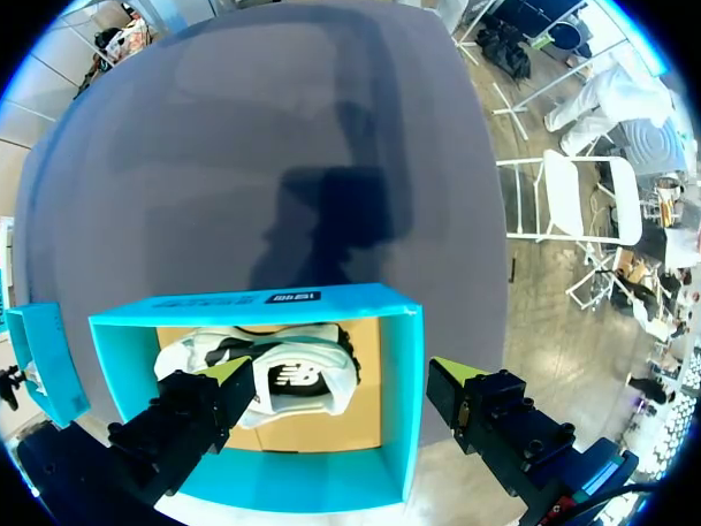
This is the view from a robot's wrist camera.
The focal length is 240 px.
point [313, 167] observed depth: 31.6 cm.
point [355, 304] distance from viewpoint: 20.9 cm.
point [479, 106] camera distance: 34.5 cm.
